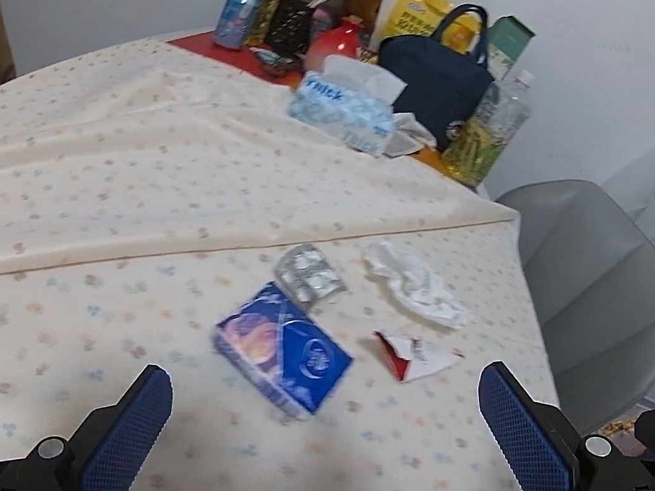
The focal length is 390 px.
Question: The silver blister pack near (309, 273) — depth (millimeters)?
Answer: About 262 millimeters.

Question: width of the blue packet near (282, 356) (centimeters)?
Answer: It's about 7.0 centimeters across.

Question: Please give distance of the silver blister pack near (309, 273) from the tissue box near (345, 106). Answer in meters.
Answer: Straight line: 0.292 meters.

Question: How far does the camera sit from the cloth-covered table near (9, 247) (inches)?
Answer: Around 6.7 inches.

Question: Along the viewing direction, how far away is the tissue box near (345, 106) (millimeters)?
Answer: Roughly 466 millimeters from the viewpoint.

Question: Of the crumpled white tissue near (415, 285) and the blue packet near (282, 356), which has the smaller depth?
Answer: the blue packet

